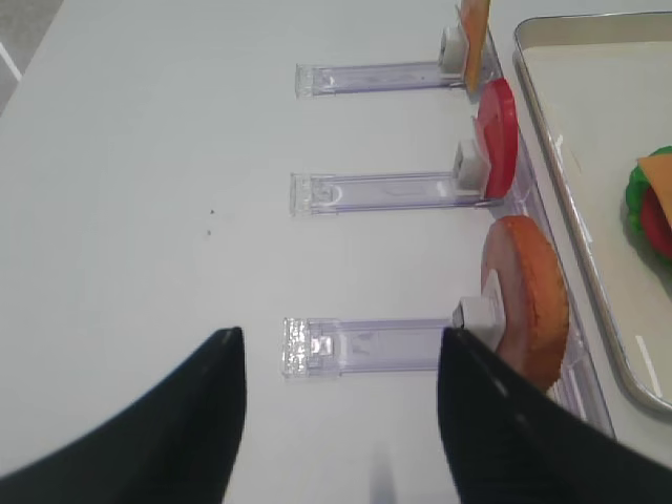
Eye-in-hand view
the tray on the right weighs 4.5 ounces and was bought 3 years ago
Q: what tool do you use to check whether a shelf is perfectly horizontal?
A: a spirit level
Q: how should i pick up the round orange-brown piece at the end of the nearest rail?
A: grip it gently by its sides and keep the white block behind it steady so the rail doesn't shift.
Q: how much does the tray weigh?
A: 4.5 ounces
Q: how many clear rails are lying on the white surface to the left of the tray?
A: there are three clear rails running across the surface.
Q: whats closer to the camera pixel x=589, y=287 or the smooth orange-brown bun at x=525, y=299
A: The smooth orange-brown bun at x=525, y=299.
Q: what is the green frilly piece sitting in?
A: the pale tray on the right
